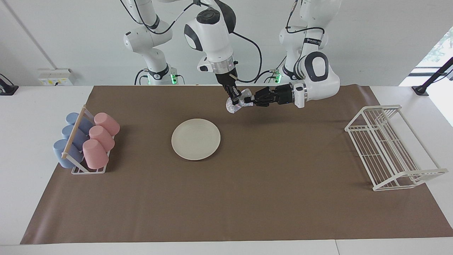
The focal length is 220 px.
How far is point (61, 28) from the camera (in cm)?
157.2
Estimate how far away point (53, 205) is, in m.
0.84
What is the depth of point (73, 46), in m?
1.69
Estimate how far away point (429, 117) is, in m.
1.16
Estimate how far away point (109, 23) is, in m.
1.56
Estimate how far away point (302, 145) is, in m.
1.02
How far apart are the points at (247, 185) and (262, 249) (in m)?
0.24
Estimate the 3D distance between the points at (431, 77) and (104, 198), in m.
1.73
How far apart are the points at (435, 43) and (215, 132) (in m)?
2.08
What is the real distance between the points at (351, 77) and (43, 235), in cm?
242.0
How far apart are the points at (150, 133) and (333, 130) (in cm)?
90.2
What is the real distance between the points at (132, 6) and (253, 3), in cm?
86.2
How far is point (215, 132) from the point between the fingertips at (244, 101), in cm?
25.9
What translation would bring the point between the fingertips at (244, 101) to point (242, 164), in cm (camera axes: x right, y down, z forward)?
0.2, 26.5, 11.4
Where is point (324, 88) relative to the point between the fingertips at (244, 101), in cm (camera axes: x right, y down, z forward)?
28.5, -4.0, -6.2
